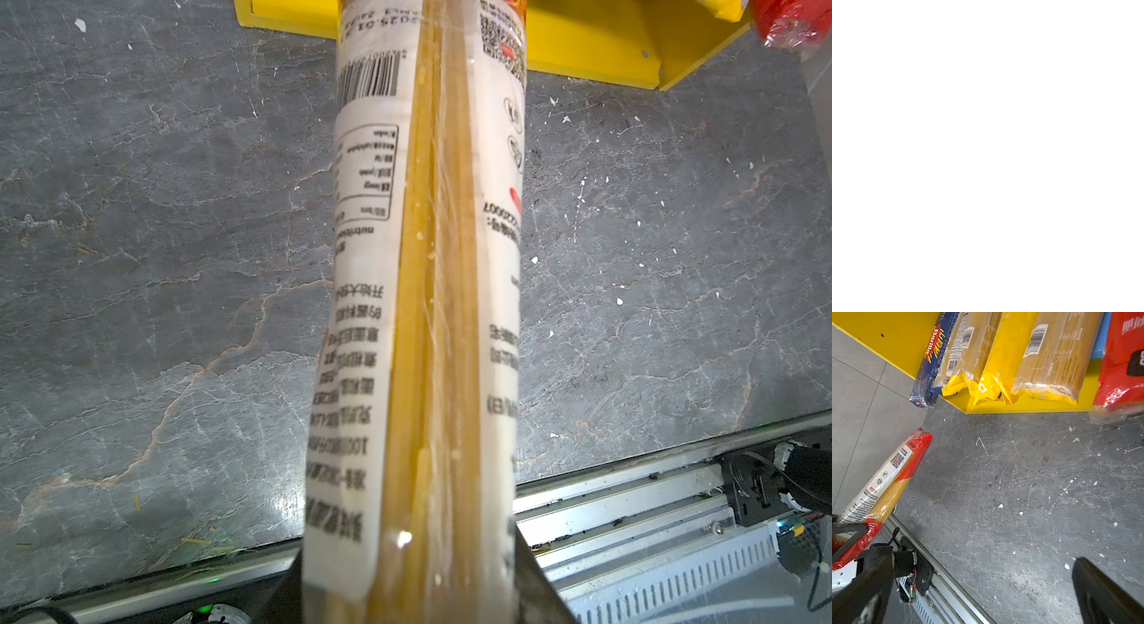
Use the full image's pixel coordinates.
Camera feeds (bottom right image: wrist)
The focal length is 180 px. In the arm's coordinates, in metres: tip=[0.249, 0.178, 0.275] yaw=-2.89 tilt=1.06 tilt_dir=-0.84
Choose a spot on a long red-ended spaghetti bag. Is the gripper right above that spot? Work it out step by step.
Long red-ended spaghetti bag: at (885, 488)
Spot straight below the gripper: (1091, 552)
Gap right in the image ≈ -0.278 m
Gap up in the image ≈ 0.101 m
Image right, in the arm's axes = (cos(yaw), sin(yaw)) = (cos(-2.89), sin(-2.89)) = (-0.969, -0.249)
Image up, in the arm's axes = (-sin(yaw), cos(yaw)) = (0.249, -0.969)
Move = gap right × image right + gap up × image up = -0.278 × (-0.969, -0.249) + 0.101 × (0.249, -0.969) = (0.295, -0.029) m
New position = tip + move = (0.249, 0.178) + (0.295, -0.029) = (0.544, 0.149) m
Distance to move = √(0.295² + (-0.029)²) = 0.296 m
Lined up (within 0.02 m)? 0.296 ≥ 0.02, so no
